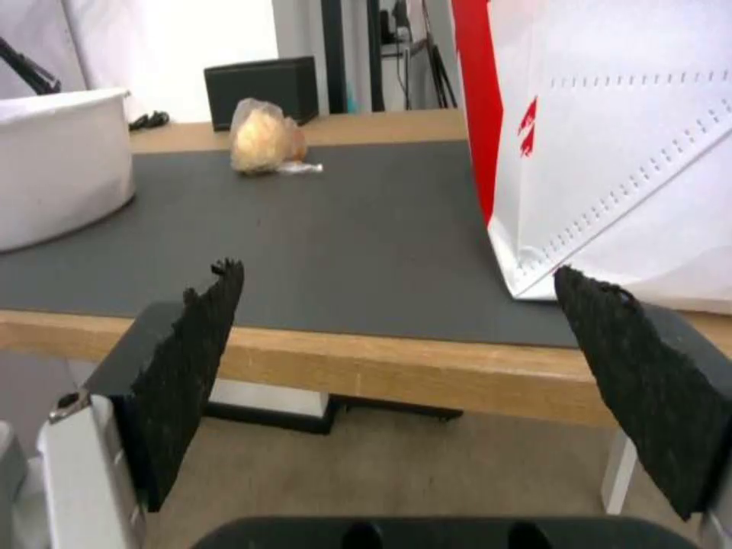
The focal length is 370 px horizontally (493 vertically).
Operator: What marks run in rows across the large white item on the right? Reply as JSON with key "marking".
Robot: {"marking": "small dashes or perforation-like dots"}
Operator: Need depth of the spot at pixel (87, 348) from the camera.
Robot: 28.7 centimeters
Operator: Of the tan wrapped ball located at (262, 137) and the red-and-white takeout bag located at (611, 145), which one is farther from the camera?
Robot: The tan wrapped ball
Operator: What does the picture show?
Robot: A two-fingered gripper faces a wood-edged table with a dark grey top, holding a white tub, a plastic-wrapped tan item, a black box-like object and a large red-and-white bag.
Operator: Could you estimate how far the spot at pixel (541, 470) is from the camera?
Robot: 105.5 centimeters
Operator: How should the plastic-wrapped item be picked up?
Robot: Grip it gently around its rounded middle so the contents aren't squashed and the plastic doesn't tear.
